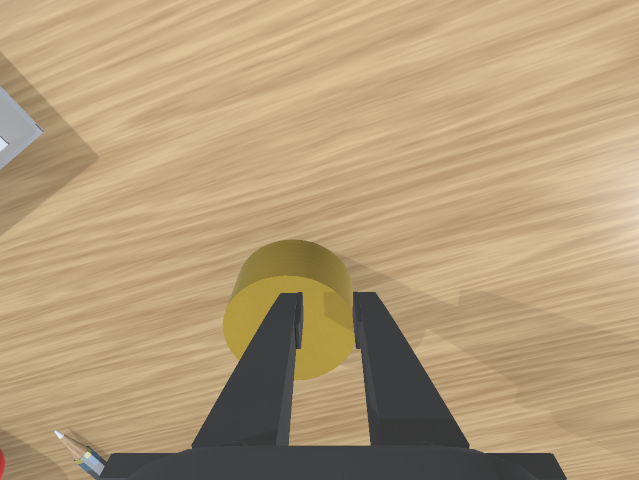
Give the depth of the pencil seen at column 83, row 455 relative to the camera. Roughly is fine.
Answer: 240 mm
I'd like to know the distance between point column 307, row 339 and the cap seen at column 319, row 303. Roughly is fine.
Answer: 20 mm
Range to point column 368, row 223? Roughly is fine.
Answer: 171 mm
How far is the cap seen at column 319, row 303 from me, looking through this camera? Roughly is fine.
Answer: 155 mm
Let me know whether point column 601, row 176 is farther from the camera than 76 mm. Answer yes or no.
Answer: yes
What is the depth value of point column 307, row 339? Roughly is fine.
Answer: 164 mm
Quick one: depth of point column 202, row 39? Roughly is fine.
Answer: 138 mm
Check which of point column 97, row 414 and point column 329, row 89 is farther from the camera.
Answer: point column 97, row 414
